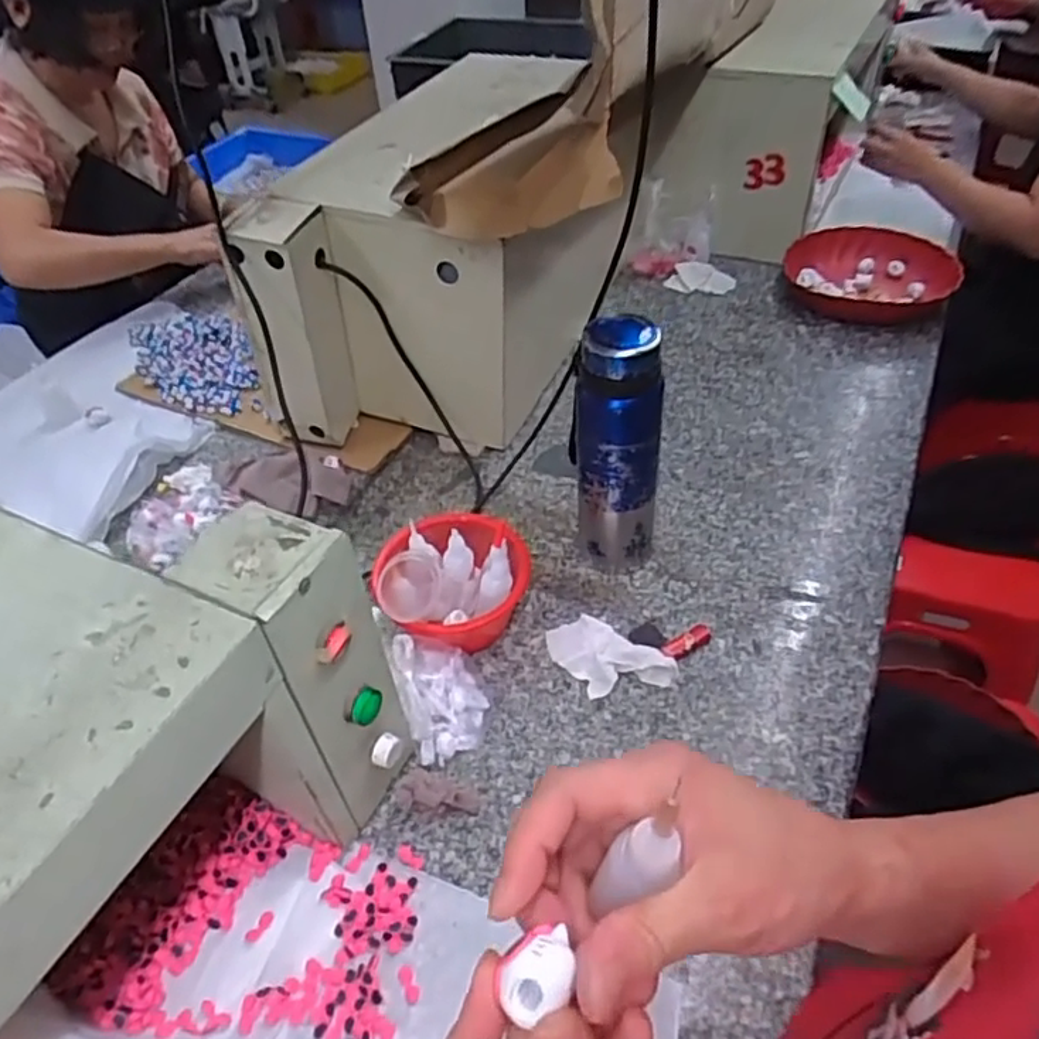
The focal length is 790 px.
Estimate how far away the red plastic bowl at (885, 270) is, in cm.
119.9
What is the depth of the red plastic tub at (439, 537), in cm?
77.8
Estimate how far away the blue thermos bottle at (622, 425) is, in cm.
77.6
